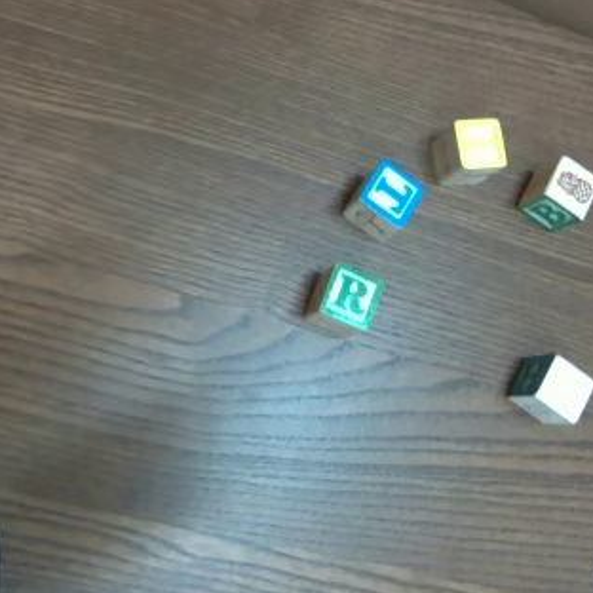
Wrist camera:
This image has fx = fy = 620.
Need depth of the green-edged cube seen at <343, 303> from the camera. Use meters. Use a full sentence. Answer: The green-edged cube seen at <343, 303> has a depth from the camera of 0.332 m.
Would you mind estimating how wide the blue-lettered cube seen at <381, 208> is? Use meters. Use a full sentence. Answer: To grasp the blue-lettered cube seen at <381, 208>, the gripper must open about 0.033 m.
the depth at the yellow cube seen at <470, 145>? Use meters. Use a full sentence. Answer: The distance from the camera to the yellow cube seen at <470, 145> is 0.360 m.
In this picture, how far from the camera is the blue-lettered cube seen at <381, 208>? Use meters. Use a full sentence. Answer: The distance from the camera to the blue-lettered cube seen at <381, 208> is 0.343 m.
